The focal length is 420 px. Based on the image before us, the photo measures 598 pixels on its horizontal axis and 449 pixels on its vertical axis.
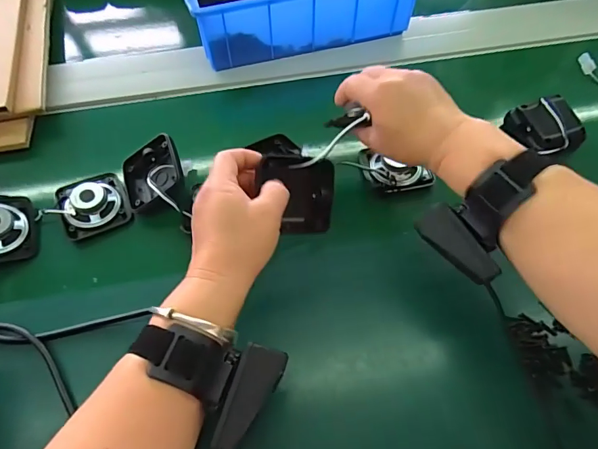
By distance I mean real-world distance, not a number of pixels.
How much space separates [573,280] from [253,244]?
21.6 centimetres

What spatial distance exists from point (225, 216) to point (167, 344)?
91 mm

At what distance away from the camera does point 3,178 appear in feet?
1.583

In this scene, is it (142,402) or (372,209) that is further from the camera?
(372,209)

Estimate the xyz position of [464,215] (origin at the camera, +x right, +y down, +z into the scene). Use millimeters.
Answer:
(125, -6, 316)

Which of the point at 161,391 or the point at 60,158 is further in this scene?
the point at 60,158

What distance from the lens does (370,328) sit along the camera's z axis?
0.427m

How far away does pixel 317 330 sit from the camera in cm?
43.3

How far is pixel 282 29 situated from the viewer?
51.9 cm

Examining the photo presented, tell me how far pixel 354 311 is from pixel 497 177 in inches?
8.05

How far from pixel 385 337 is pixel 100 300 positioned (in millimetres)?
282

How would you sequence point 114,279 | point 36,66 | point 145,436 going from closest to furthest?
point 145,436
point 114,279
point 36,66

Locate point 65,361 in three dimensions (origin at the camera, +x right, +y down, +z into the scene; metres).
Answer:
(-0.199, 0.117, 0.351)

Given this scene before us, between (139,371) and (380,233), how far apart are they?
10.77 inches

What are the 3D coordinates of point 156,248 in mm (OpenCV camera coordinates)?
(-148, 25, 431)

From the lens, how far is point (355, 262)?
0.439 metres

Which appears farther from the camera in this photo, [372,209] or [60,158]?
[60,158]

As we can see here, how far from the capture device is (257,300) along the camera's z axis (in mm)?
429

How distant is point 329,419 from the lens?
1.326 feet

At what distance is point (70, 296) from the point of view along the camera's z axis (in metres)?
0.392

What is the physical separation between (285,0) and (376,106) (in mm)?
237

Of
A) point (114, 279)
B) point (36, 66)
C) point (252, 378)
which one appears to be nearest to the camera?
point (252, 378)

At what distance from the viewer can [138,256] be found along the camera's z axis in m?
0.425
